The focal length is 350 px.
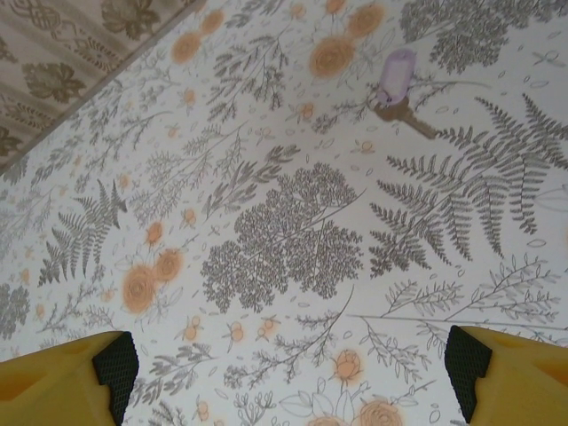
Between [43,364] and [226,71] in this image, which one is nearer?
[43,364]

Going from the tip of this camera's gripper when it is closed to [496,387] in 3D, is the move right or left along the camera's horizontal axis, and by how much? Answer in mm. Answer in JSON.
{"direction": "right", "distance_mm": 43}

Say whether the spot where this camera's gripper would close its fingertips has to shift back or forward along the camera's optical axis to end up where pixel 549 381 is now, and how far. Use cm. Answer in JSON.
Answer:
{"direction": "back", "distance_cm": 3.1}

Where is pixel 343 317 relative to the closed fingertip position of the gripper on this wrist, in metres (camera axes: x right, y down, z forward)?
(0.040, 0.039, 0.155)

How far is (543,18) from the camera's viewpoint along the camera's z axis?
0.23m

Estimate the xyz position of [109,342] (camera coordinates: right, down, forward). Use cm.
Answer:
(-4.2, 3.1, 8.1)

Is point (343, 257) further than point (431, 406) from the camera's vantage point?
Yes

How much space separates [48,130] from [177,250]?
31.8 cm

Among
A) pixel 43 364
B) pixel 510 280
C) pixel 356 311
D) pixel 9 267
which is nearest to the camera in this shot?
pixel 43 364

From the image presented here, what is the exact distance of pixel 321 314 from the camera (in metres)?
0.26

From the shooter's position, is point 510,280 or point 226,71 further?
point 226,71

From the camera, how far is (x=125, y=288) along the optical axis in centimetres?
34.6

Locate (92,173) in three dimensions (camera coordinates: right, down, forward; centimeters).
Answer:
(-23.0, -4.7, 40.9)

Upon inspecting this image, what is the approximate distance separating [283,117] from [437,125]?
12.9cm

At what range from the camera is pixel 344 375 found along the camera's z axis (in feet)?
0.79

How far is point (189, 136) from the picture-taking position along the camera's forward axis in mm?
354

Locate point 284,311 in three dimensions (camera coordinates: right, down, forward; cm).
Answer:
(-0.2, 7.7, 26.9)

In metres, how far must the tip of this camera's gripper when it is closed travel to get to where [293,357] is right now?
0.18

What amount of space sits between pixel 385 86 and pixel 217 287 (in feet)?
0.71

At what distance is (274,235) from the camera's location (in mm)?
287

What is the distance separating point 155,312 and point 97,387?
0.871ft

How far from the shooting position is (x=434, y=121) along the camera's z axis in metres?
0.25

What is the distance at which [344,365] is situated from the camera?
24.1 cm

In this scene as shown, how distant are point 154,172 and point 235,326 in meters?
0.18

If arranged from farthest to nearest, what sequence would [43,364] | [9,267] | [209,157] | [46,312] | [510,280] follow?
[9,267]
[46,312]
[209,157]
[510,280]
[43,364]

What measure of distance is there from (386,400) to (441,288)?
0.08 m

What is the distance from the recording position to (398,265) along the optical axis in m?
0.24
